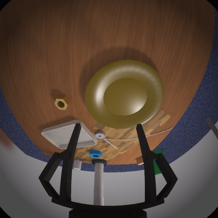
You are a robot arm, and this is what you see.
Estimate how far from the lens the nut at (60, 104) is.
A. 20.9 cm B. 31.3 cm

A. 20.9 cm

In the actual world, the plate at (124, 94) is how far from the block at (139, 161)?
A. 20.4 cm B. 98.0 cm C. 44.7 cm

C. 44.7 cm

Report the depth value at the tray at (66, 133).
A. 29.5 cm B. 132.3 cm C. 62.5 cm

A. 29.5 cm

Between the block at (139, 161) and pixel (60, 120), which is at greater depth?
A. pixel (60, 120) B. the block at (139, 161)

B. the block at (139, 161)

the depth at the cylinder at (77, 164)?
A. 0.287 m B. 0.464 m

B. 0.464 m

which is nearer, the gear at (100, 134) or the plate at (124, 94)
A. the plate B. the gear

A. the plate

